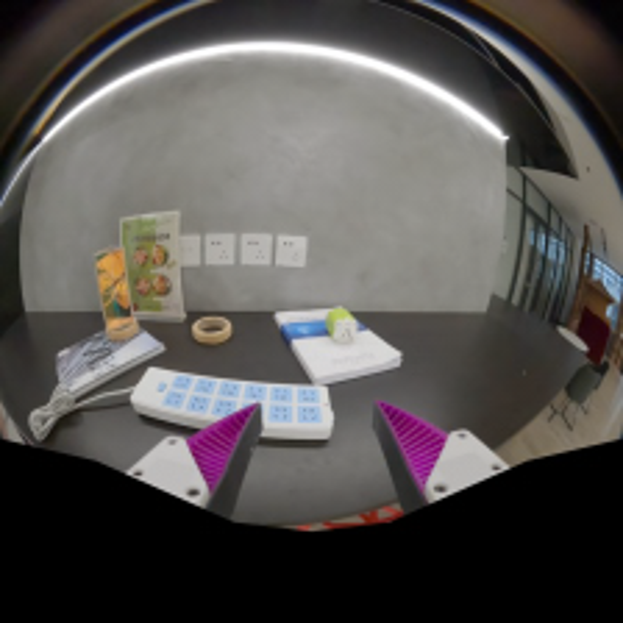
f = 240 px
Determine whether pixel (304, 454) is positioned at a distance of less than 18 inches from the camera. yep
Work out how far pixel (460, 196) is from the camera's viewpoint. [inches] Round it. approx. 28 inches
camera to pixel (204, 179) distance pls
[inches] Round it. approx. 22 inches
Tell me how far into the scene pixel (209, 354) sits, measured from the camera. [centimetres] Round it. approx. 50 centimetres
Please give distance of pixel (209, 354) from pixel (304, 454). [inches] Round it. approx. 12 inches
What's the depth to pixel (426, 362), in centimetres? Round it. approx. 54 centimetres
